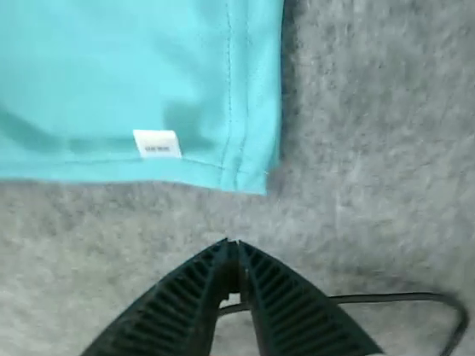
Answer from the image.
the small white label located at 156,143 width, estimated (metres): 0.011
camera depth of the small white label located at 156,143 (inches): 6.0
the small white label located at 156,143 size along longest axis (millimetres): 17
